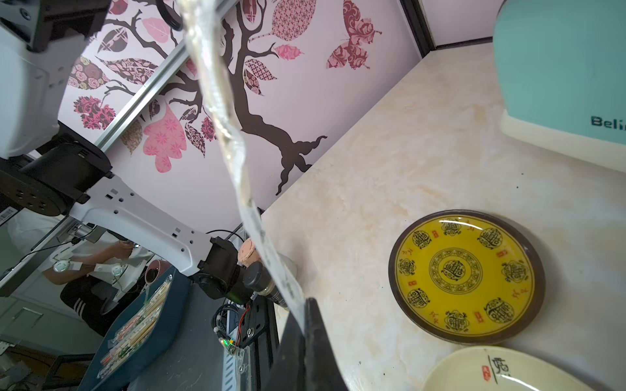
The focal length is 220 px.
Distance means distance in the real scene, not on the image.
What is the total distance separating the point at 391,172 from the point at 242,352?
42.7cm

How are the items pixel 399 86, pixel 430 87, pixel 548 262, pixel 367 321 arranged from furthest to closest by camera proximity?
pixel 399 86
pixel 430 87
pixel 367 321
pixel 548 262

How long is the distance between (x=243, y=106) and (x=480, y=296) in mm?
641

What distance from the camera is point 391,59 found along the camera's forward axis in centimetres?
69.3

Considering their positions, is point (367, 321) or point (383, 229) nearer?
point (367, 321)

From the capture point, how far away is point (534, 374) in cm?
17.7

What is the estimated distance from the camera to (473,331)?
21.8cm

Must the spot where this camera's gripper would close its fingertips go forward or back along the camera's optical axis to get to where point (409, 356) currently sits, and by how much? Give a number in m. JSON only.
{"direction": "forward", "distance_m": 0.151}

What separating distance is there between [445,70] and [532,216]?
16.92 inches

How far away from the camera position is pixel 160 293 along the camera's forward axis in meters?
0.705

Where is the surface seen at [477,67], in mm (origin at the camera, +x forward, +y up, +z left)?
(473, 244, -374)

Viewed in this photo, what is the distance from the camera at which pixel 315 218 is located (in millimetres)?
517

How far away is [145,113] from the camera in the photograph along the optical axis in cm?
58.6

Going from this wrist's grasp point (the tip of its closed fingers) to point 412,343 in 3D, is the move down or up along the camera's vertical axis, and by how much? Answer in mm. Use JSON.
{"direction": "down", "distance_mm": 116}

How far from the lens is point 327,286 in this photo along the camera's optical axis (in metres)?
0.375

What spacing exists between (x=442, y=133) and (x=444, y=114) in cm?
5.2

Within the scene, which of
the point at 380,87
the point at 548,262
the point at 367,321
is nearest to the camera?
the point at 548,262

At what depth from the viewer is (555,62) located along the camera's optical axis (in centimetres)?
21.6

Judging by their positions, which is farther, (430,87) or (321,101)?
(321,101)

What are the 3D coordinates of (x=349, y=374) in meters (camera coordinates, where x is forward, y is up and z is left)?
(0.273, -0.218, -0.055)

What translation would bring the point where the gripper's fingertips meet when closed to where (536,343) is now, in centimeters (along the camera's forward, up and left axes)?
(9.9, -7.8, -20.5)

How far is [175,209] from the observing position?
0.704 m

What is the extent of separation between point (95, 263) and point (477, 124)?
1.549 metres

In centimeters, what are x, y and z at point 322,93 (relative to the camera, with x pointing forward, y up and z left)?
(68.2, 27.4, -5.3)

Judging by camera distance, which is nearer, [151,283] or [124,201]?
[124,201]

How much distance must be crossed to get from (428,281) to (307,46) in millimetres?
614

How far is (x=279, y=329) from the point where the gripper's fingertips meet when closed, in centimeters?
34.6
